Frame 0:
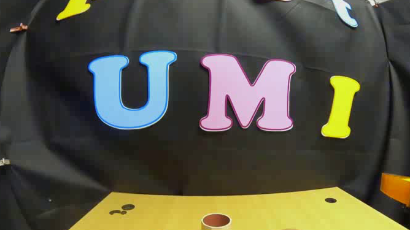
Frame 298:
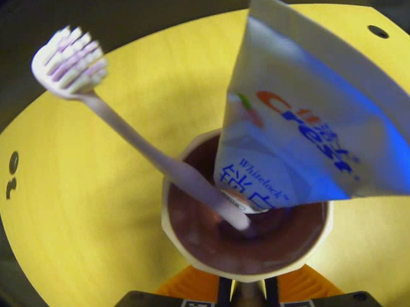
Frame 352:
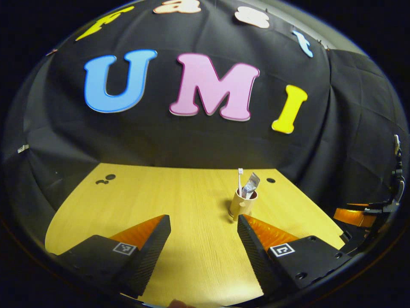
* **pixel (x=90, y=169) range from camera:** 568 mm
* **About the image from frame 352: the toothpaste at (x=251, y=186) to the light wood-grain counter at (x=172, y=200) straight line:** 288 mm
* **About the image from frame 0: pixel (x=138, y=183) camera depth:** 740 mm
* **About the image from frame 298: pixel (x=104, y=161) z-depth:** 259 mm
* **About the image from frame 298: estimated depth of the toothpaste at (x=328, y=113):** 38 mm
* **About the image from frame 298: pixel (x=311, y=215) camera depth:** 82 mm
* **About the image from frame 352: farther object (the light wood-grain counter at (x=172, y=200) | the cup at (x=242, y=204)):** the light wood-grain counter
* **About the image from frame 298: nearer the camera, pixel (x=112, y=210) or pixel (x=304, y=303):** pixel (x=304, y=303)
